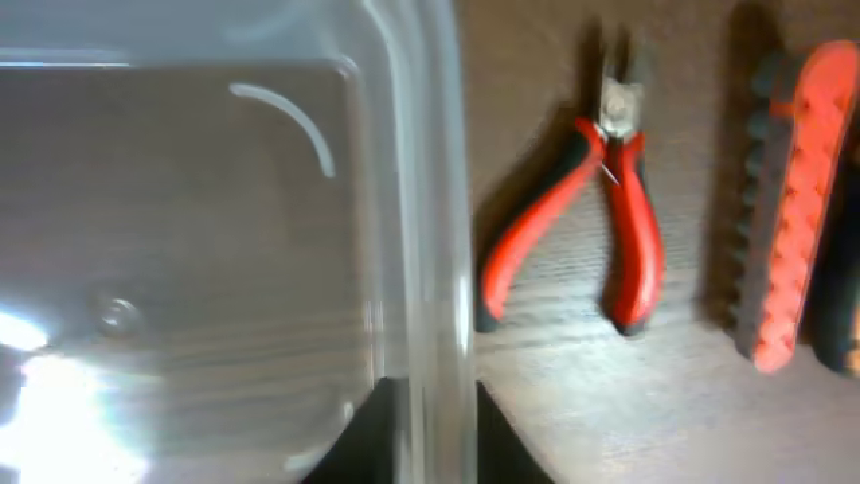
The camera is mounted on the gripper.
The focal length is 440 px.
distance left right from fingers to the container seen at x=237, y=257, in cm?
Answer:
left: 6.6
Along the approach direction, how far is the container past the fingertips, in cm? Digits only.
Answer:
6.3
